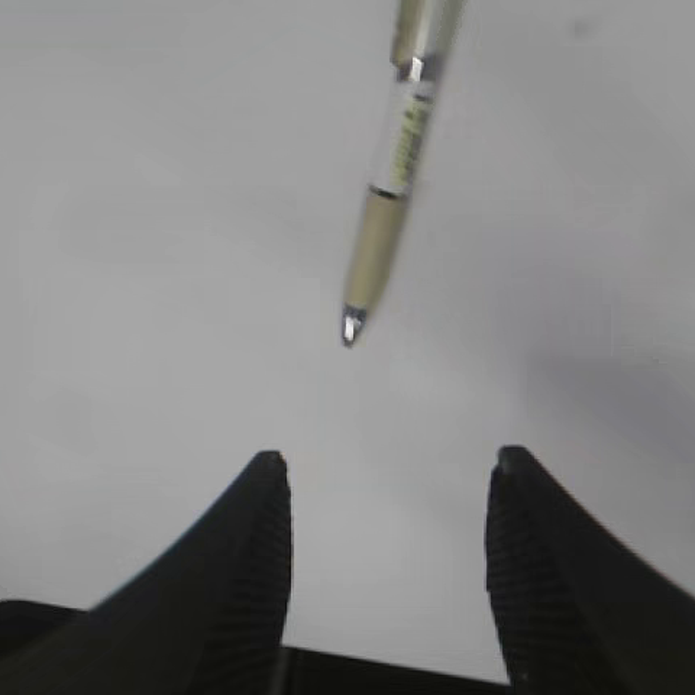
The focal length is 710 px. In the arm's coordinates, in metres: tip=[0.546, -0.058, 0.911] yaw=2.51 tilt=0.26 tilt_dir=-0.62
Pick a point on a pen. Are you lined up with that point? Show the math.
Pen: pixel (426, 22)
Where the gripper would land: (473, 247)
Offset right in the image: about -0.018 m
Offset up in the image: about 0.066 m
Image right, in the arm's axes = (cos(yaw), sin(yaw)) = (cos(2.51), sin(2.51)) = (-0.807, 0.590)
Image up, in the arm's axes = (-sin(yaw), cos(yaw)) = (-0.590, -0.807)
Move = offset right * image right + offset up * image up = -0.018 * (-0.807, 0.590) + 0.066 * (-0.590, -0.807) = (-0.024, -0.064) m
Goal = tip + move = (0.546, -0.058) + (-0.024, -0.064) = (0.522, -0.122) m
Distance to move = sqrt((-0.024)^2 + (-0.064)^2) = 0.068 m
Lined up (within 0.02 m)? 0.068 >= 0.02, so no
